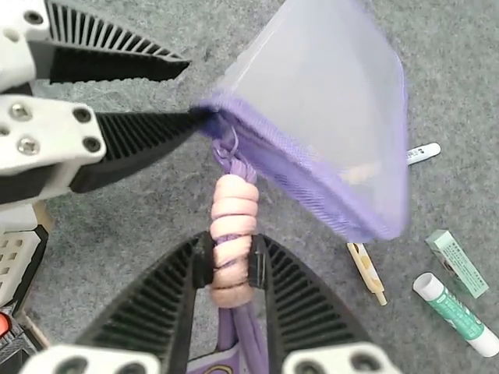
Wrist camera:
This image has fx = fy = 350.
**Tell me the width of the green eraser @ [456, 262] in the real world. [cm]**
1.8cm

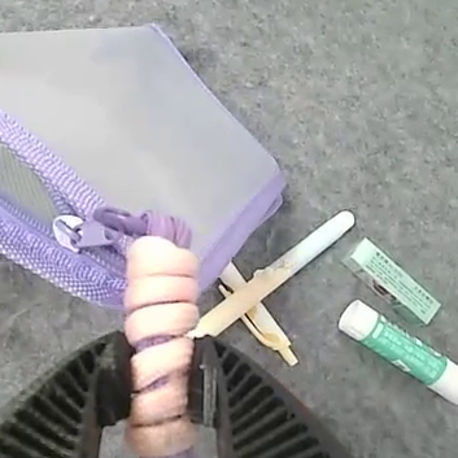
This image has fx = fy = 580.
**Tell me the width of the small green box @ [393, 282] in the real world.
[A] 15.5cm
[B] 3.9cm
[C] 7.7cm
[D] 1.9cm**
D

